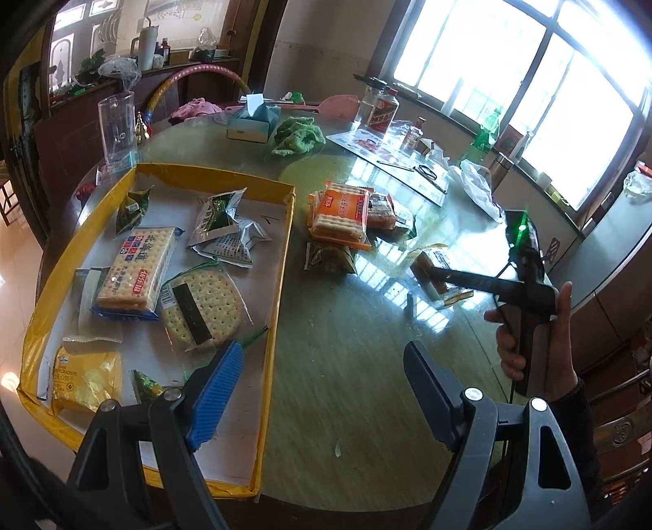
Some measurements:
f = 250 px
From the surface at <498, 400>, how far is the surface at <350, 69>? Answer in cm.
Around 186.8 centimetres.

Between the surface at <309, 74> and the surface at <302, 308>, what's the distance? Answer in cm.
Around 188.1 centimetres.

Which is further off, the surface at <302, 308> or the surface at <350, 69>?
The surface at <350, 69>.

